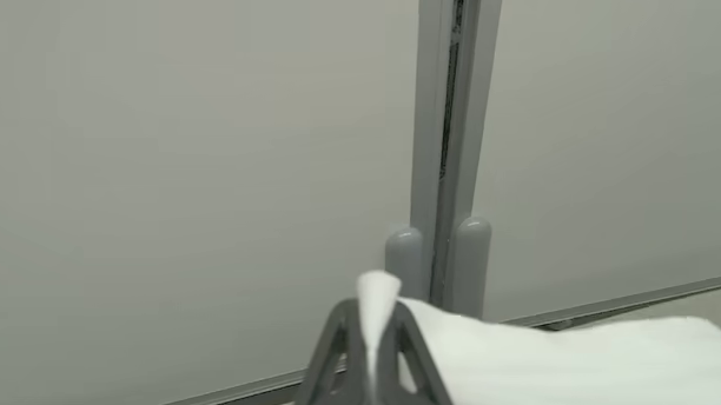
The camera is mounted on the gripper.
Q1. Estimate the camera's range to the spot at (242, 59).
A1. about 17.1 inches

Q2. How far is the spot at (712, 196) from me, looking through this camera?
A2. about 26.4 inches

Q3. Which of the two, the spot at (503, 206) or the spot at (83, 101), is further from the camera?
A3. the spot at (503, 206)

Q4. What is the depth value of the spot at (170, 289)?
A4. about 20.2 inches

